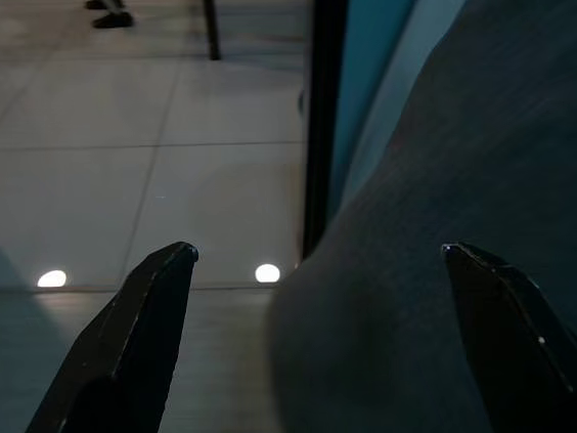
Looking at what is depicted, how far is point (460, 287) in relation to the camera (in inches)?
4.00

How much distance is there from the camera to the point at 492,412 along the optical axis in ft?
0.283

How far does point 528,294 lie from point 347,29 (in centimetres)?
46.1

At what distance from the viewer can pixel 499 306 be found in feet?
0.267

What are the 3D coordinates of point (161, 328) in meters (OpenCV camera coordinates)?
(-0.025, 0.022, 0.083)

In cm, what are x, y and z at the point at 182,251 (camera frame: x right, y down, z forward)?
(-2.7, 0.9, 10.6)

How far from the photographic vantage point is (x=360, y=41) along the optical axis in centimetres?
48.2

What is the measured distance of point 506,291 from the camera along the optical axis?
3.18 inches

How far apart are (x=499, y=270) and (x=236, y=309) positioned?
774 millimetres

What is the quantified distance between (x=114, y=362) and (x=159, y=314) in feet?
0.053

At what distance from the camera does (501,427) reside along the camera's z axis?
0.082 metres

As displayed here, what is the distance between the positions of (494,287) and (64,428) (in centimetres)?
8.0

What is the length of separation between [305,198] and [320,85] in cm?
23.6

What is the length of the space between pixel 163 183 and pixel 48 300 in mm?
353

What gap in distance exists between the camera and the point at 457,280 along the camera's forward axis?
10.3 centimetres

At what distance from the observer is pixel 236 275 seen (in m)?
0.864

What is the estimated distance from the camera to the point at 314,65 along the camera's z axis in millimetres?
540

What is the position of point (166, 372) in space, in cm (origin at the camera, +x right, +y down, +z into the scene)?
(-2.5, 3.2, 8.6)
